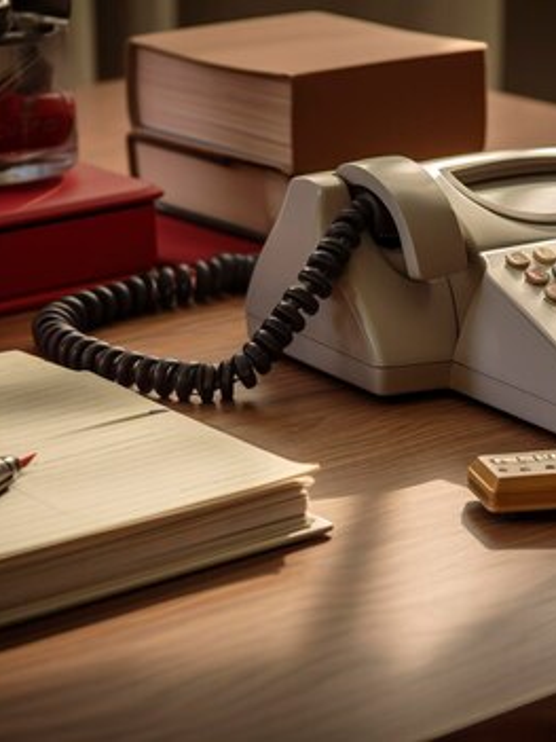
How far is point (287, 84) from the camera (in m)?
1.62
